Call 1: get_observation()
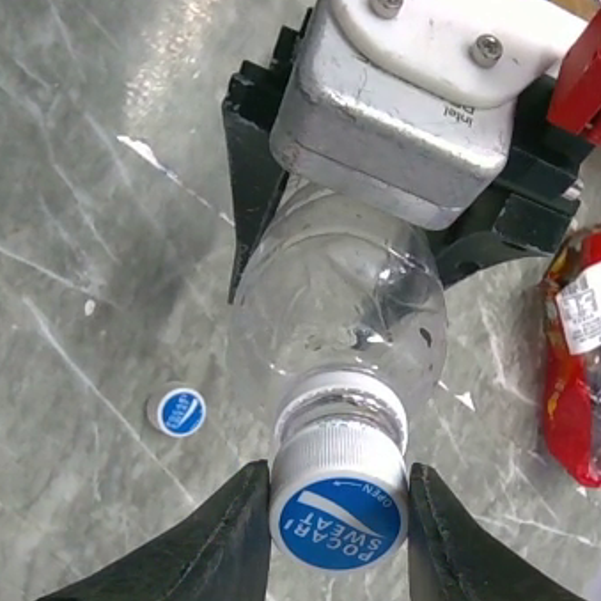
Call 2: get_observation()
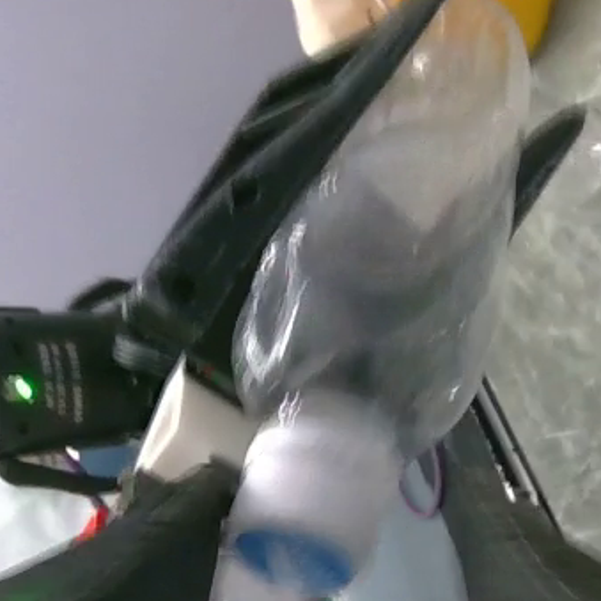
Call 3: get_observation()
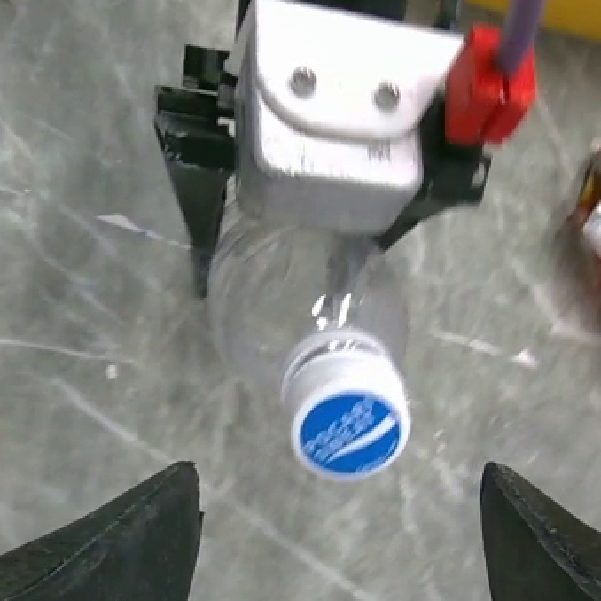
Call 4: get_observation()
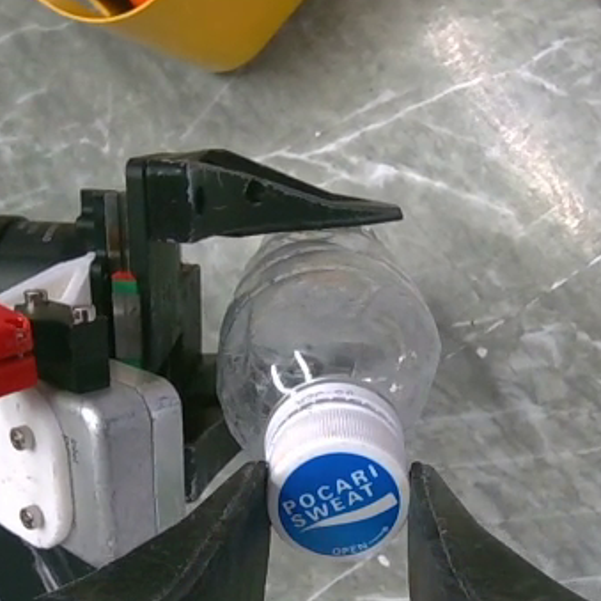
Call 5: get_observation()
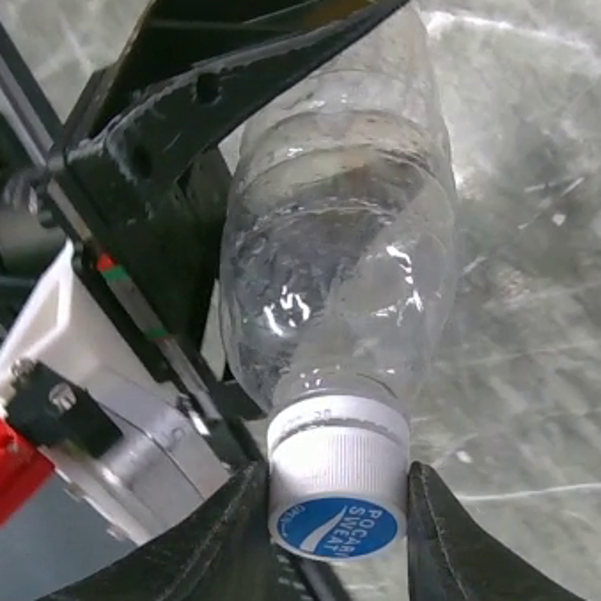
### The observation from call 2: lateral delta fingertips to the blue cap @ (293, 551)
0.007m left, roughly.

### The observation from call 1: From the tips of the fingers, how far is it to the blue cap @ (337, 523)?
0.017m.

